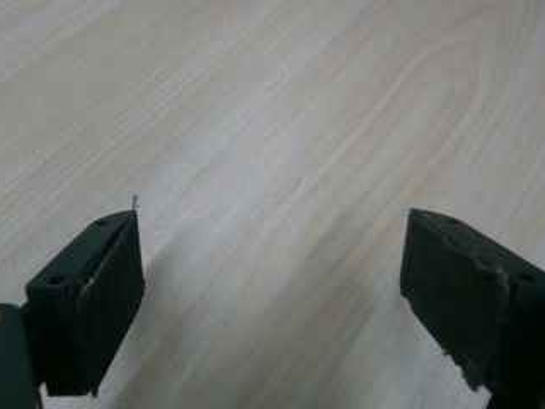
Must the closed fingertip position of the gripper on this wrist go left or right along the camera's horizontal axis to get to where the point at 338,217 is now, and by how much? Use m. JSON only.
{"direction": "right", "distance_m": 0.021}

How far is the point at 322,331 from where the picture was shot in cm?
11.1

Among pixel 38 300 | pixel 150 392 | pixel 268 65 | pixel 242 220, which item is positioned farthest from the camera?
pixel 268 65

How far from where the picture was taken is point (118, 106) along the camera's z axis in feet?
0.434

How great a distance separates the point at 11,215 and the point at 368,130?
127 millimetres

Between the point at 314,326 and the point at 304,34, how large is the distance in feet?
0.386

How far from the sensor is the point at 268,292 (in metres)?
0.113

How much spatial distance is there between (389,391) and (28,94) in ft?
0.513

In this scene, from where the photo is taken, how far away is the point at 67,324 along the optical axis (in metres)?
0.059

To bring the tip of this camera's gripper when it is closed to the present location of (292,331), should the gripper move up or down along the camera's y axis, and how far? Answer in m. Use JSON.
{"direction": "down", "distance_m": 0.030}

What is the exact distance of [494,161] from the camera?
144 mm

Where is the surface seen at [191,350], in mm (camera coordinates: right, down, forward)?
(-23, 42, 104)

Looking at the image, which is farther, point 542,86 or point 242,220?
point 542,86

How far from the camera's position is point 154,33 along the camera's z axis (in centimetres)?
14.8

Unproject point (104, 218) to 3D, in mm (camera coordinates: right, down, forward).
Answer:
(-39, 3, 84)

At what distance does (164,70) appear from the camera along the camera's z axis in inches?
5.56

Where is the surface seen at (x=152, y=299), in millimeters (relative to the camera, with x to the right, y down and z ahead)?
(-36, 28, 108)

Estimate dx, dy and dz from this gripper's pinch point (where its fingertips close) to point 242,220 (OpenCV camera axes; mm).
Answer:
(-11, -2, 7)

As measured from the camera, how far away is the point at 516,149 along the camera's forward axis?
0.484ft

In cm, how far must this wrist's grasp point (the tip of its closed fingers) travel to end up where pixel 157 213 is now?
3.9

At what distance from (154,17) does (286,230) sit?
0.350 ft

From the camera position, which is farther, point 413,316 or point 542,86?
point 542,86

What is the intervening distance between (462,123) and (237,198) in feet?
0.308

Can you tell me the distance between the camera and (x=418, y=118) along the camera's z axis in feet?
0.483

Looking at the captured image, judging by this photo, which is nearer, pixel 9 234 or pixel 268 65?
pixel 9 234

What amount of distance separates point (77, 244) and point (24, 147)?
0.073 m

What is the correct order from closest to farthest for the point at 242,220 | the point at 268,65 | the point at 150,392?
the point at 150,392 < the point at 242,220 < the point at 268,65
